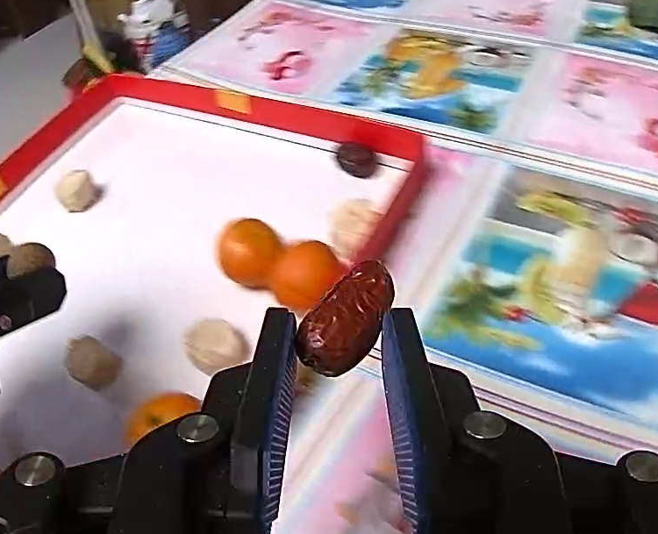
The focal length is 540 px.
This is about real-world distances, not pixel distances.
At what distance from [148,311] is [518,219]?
19.3 cm

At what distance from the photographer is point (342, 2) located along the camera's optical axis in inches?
18.98

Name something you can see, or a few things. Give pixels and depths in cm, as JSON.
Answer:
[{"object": "patterned tablecloth", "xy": [629, 144], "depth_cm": 28.5}, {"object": "wrinkled red date", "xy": [346, 317], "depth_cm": 12.5}]

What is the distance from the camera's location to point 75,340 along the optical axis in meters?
0.231

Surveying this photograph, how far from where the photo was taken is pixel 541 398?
0.201 metres

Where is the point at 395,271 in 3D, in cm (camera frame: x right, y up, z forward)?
(3.2, -0.2, 25.9)

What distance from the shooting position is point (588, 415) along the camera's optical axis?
0.191 meters

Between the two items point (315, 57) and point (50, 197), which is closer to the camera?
point (50, 197)

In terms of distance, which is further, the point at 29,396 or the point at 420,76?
the point at 420,76

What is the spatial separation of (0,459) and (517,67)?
0.410m

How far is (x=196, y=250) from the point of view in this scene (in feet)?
0.921

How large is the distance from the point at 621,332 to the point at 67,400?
25.2 centimetres

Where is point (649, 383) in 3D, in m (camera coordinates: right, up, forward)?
(0.131, -0.053, 0.192)

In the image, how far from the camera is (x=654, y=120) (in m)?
0.295

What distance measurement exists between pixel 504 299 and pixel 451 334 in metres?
0.030

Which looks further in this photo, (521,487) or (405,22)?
(405,22)

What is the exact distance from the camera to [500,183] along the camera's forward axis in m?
0.285

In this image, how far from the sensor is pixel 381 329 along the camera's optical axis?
0.127m
